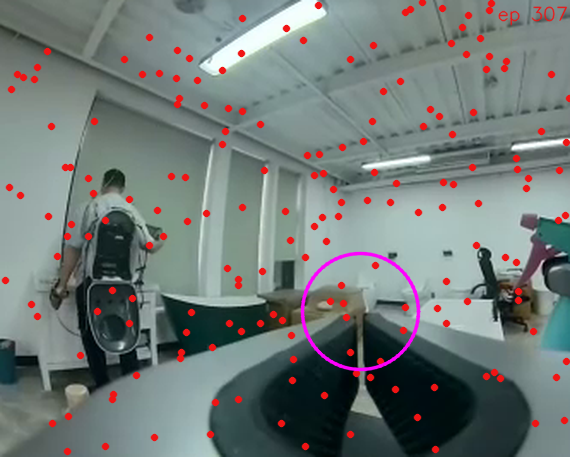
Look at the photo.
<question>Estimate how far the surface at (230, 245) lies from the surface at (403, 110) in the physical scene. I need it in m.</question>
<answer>2.85</answer>
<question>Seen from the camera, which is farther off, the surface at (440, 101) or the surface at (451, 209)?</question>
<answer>surface at (451, 209)</answer>
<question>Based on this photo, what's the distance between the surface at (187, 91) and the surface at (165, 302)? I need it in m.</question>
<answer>2.23</answer>
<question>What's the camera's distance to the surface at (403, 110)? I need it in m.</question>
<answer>2.71</answer>
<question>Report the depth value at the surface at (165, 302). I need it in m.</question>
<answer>2.52</answer>
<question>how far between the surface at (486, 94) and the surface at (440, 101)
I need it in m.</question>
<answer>0.56</answer>
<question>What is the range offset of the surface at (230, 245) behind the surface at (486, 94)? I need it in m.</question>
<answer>1.52</answer>
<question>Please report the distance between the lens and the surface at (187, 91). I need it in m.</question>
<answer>2.72</answer>
